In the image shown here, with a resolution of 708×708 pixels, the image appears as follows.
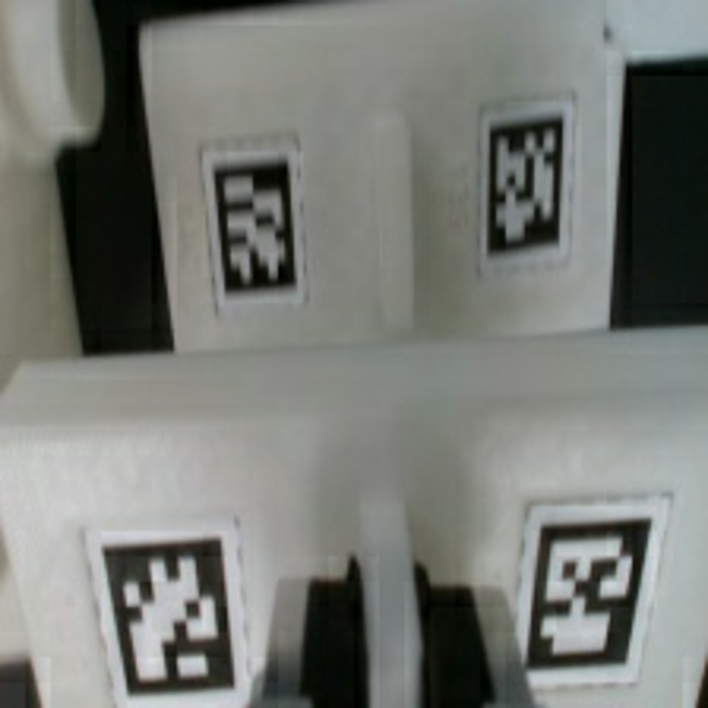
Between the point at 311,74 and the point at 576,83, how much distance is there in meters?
0.070

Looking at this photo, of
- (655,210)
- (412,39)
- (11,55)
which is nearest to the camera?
(11,55)

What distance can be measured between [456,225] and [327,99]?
0.040m

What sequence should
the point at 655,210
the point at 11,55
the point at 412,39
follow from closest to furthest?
the point at 11,55, the point at 412,39, the point at 655,210

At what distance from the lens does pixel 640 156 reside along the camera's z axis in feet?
0.489

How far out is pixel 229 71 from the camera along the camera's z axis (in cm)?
12.9

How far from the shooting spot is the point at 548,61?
13.1cm

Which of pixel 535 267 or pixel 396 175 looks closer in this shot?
pixel 396 175

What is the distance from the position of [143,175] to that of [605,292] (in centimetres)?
13.5

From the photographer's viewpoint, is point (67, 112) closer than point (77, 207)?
Yes

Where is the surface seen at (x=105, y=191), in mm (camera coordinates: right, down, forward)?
(-73, -26, 145)

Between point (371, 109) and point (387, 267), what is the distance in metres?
0.027

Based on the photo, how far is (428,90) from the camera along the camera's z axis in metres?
0.131

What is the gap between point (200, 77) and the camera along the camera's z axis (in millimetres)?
129

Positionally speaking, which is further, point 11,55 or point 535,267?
point 535,267

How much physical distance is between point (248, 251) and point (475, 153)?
64mm

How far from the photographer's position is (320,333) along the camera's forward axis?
14.4cm

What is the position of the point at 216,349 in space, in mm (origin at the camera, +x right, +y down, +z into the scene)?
(-41, 0, 143)

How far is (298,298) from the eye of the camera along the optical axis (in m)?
0.141

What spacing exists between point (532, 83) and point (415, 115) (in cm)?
3.1

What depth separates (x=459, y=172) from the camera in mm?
136

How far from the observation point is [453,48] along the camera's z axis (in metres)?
0.130

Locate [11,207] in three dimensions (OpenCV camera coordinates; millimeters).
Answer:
(-84, -19, 121)
